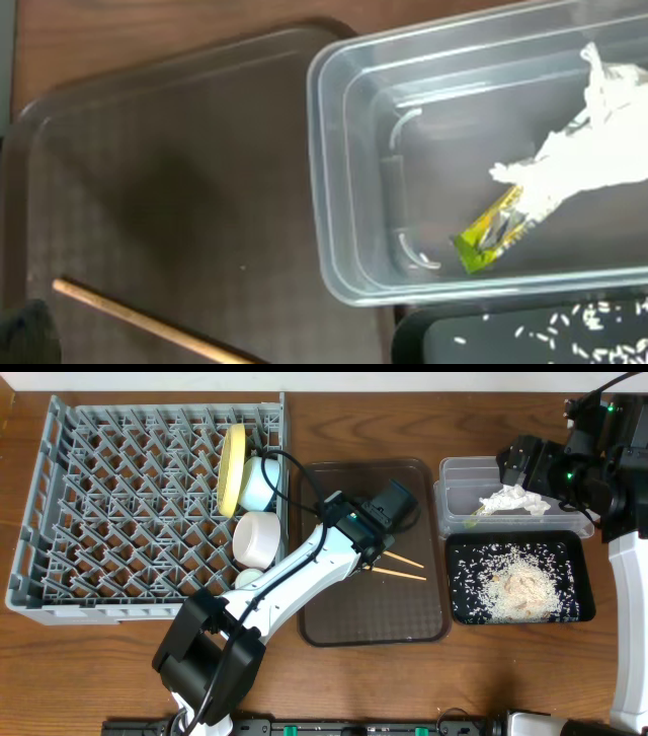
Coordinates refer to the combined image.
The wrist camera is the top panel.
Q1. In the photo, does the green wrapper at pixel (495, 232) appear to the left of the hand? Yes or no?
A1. No.

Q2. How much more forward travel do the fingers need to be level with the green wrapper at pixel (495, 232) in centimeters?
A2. 21.4 cm.

